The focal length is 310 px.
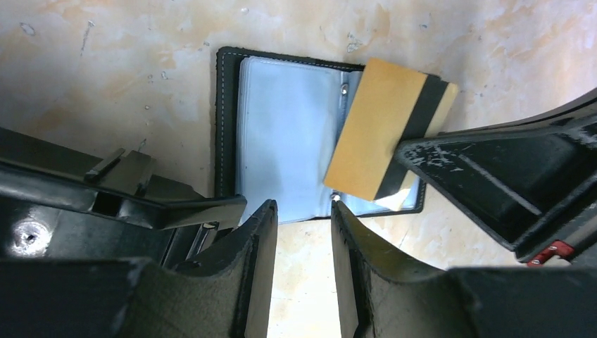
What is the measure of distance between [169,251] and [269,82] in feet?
0.377

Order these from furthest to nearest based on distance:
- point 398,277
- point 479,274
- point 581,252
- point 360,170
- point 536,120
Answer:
1. point 360,170
2. point 536,120
3. point 581,252
4. point 398,277
5. point 479,274

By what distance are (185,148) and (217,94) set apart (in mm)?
36

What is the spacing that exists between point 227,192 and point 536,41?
0.277 metres

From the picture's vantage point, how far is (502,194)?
16.1 centimetres

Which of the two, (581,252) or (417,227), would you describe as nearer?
(581,252)

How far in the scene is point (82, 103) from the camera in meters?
0.150

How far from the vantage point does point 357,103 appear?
0.189m

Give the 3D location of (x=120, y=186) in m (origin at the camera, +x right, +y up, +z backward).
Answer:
(-0.060, -0.006, -0.098)

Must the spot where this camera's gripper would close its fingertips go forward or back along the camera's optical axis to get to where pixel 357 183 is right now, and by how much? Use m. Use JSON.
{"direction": "forward", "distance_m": 0.050}

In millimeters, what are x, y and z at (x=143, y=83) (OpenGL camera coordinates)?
(-84, 45, -158)

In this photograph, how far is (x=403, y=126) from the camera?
0.604ft

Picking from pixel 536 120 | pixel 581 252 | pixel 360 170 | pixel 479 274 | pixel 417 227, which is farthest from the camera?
pixel 417 227

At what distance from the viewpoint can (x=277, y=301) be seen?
0.215 meters

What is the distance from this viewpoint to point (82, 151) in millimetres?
155

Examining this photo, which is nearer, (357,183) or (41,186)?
(41,186)

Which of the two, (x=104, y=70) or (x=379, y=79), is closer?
(x=104, y=70)

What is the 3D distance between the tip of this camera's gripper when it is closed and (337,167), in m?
0.058

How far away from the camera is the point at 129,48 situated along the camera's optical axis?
0.152m

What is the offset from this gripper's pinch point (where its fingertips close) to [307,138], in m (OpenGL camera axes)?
(0.002, 0.038, -0.042)

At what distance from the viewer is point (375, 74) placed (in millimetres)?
182

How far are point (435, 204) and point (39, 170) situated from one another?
0.248 m

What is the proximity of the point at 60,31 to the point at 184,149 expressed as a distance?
0.254ft

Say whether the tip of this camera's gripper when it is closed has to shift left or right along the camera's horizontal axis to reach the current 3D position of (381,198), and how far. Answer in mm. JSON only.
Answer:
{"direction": "right", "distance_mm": 51}

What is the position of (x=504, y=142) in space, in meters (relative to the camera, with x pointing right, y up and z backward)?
(0.103, 0.014, -0.155)

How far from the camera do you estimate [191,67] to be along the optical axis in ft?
0.538

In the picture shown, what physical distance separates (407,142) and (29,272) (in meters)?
0.178
